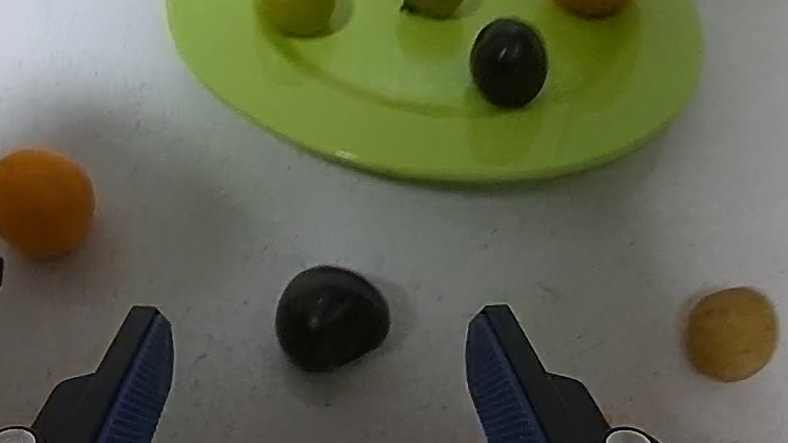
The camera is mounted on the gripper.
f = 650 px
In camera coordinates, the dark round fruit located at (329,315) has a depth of 150 mm.
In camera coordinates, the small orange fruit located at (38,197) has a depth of 171 mm.
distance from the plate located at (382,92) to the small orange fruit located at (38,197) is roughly 120 mm
